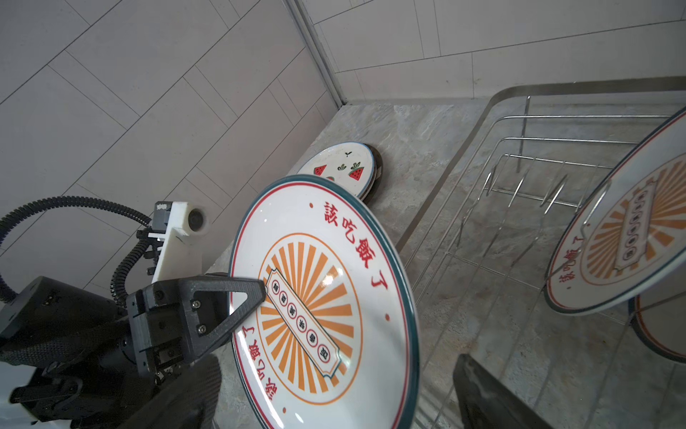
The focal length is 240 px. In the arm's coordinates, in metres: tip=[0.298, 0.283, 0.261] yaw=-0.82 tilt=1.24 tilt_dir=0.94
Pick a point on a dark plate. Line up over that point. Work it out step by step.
Dark plate: pixel (379, 165)
Spot straight below the gripper: (368, 389)
Offset right in the image ≈ 0.008 m
Offset up in the image ≈ 0.375 m
Image right, in the arm's axes = (cos(yaw), sin(yaw)) = (cos(-0.82), sin(-0.82)) = (0.682, -0.731)
Image up, in the arm's axes = (-sin(yaw), cos(yaw)) = (0.731, 0.682)
Move = offset right × image right + offset up × image up = 0.008 × (0.682, -0.731) + 0.375 × (0.731, 0.682) = (0.280, 0.250) m
New position = tip + move = (0.298, 0.283) + (0.280, 0.250) = (0.578, 0.533) m
Length of the move = √(0.280² + 0.250²) = 0.375 m
Lined up to begin with (within 0.02 m)? 0.375 ≥ 0.02, so no
